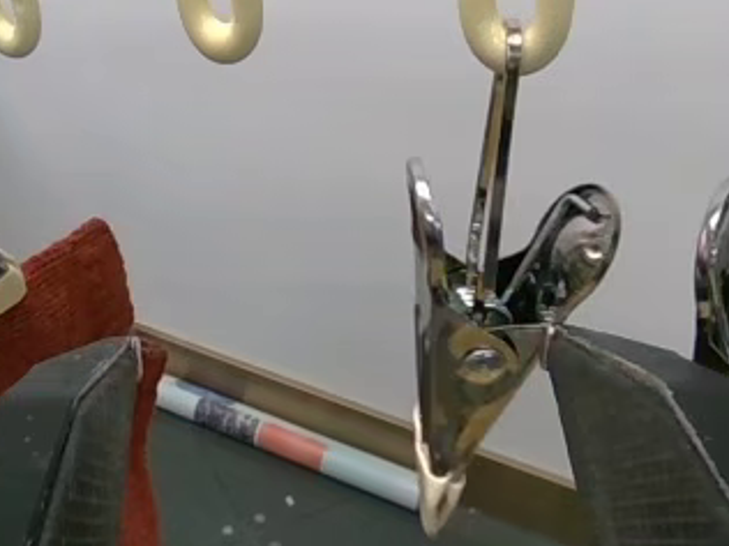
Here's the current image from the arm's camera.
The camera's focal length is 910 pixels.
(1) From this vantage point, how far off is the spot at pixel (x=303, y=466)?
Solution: 118.8 centimeters
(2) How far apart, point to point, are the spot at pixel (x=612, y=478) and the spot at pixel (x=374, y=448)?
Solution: 116.1 centimeters
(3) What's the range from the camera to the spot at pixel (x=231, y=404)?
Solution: 122.8 centimeters
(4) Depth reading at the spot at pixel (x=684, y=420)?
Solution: 7.9 centimeters
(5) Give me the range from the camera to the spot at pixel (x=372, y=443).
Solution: 123.1 centimeters
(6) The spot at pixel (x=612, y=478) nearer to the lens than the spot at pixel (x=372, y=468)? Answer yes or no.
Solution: yes
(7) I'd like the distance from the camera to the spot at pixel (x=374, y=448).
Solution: 123.1 centimeters
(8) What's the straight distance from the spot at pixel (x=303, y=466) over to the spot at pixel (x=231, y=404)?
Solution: 13.2 centimeters
